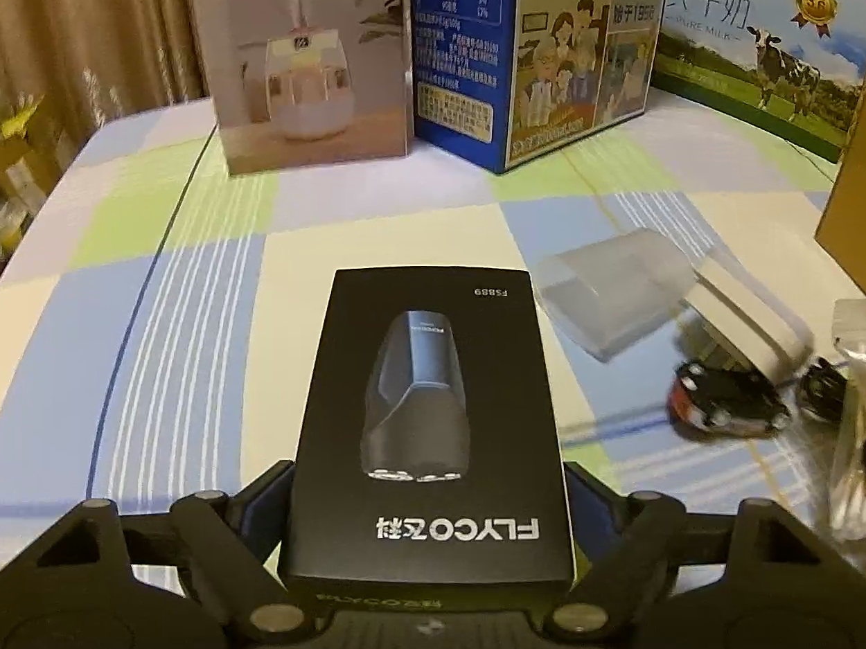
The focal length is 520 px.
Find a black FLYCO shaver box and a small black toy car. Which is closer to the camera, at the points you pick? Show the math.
Black FLYCO shaver box: at (429, 498), depth ≈ 12.8 cm
Small black toy car: at (714, 401), depth ≈ 18.4 cm
Compare the depths: 12.8 < 18.4
Answer: black FLYCO shaver box
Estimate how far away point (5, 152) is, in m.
0.605
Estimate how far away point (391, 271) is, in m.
0.187
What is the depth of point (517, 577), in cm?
11.2
